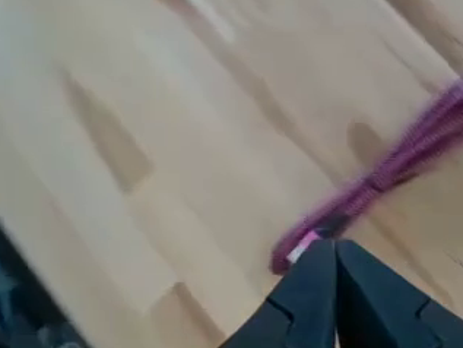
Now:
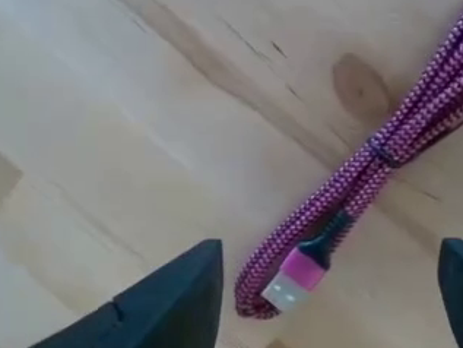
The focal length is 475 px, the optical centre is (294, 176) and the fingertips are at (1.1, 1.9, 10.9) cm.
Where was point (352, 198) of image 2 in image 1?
[350, 206]
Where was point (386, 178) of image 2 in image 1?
[372, 196]
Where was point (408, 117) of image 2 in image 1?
[388, 162]
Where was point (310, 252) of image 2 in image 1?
[322, 235]
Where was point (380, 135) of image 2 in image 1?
[371, 170]
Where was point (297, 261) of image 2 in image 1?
[312, 239]
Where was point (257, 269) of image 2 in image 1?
[287, 241]
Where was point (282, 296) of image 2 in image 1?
[298, 257]
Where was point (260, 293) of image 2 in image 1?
[286, 256]
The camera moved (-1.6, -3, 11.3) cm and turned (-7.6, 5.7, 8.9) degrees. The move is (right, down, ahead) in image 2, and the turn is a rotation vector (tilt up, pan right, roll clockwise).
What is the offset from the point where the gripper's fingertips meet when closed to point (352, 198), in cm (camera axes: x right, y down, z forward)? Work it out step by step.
Same point in image 1: (350, 206)
Lens distortion: small
With the camera's turn undone = (350, 206) rotated by (7.6, -5.7, -8.9) degrees = (302, 138)
Disparity in y = 138 - 198 = -60 px
Pixels from centre = 138 - 176 = -38 px
Depth = (focal length * move down - pixels from centre * move ahead) / disparity = (475 * (-3) - (-38) * 11.3) / (-60) = (-1425 - (-429.4)) / (-60) = -995.6 / (-60) = 16.6 cm
Right of the camera = (x - centre x) * depth / focal length = (352 - 294) * 16.6 / 475 = 2.0 cm
Down from the camera = (y - centre y) * depth / focal length = (198 - 176) * 16.6 / 475 = 0.8 cm
Offset = (right, down, depth) - fingertips = (2.0, 0.8, 16.6) - (1.1, 1.9, 10.9) = (0.9, -1.1, 5.7) cm
Would the fingertips close on that exact spot? no
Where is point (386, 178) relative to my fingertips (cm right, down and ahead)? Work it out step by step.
Same point in image 1: (372, 196)
Lens distortion: small
With the camera's turn undone = (372, 196) rotated by (7.6, -5.7, -8.9) degrees = (322, 125)
Disparity in x = 322 - 386 = -64 px
Pixels from centre = 322 - 294 = 28 px
Depth = (focal length * move right - pixels from centre * move ahead) / disparity = (475 * (-1.6) - 28 * 11.3) / (-64) = (-760 - 316.4) / (-64) = -1076.4 / (-64) = 16.8 cm
Right of the camera = (x - centre x) * depth / focal length = (386 - 294) * 16.8 / 475 = 3.3 cm
Down from the camera = (y - centre y) * depth / focal length = (178 - 176) * 16.8 / 475 = 0.1 cm
Offset = (right, down, depth) - fingertips = (3.3, 0.1, 16.8) - (1.1, 1.9, 10.9) = (2.2, -1.8, 5.9) cm
Would the fingertips close on that exact spot? no
